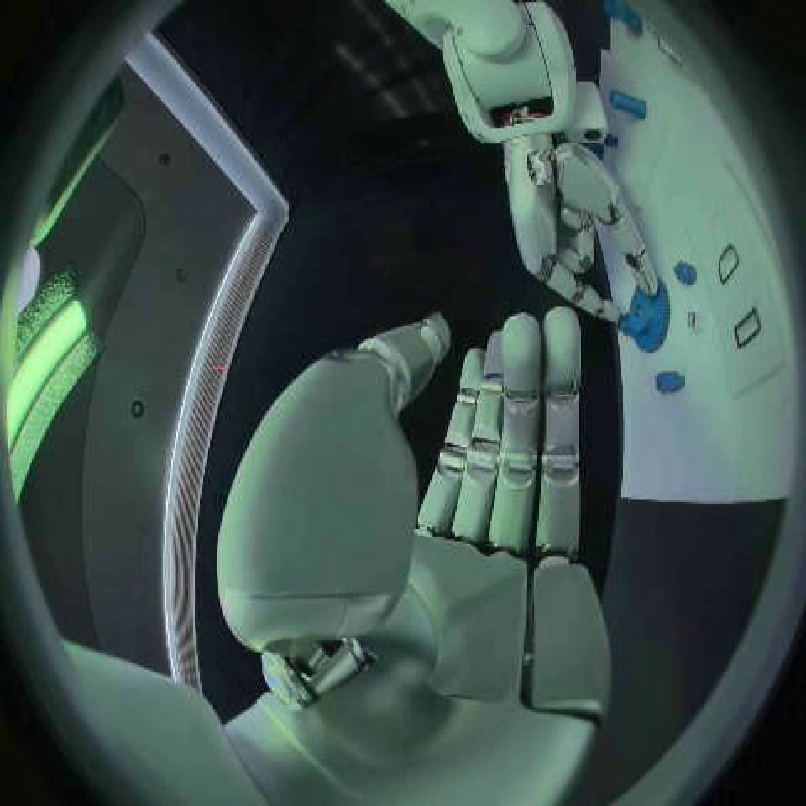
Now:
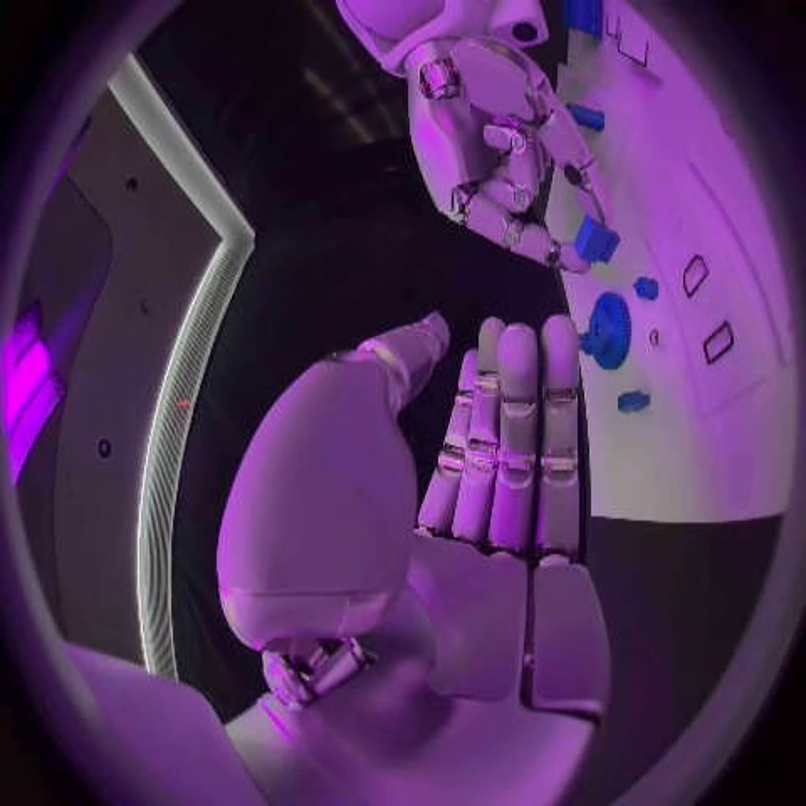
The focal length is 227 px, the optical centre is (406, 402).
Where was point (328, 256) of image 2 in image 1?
[364, 228]
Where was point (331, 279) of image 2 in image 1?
[367, 251]
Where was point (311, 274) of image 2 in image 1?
[347, 246]
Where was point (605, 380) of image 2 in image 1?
[643, 361]
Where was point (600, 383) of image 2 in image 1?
[638, 364]
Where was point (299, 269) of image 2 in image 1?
[335, 241]
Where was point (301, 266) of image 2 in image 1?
[336, 238]
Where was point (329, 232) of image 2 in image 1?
[365, 205]
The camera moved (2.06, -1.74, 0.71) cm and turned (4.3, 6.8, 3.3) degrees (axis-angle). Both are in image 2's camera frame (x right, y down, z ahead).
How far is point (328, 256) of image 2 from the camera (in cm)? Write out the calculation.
In image 1: (364, 228)
Lens distortion: too large to triangulate
Depth by eye ≈ 97.3 cm
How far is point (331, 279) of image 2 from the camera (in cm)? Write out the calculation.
In image 1: (367, 251)
Lens distortion: too large to triangulate
Depth by eye ≈ 91.5 cm
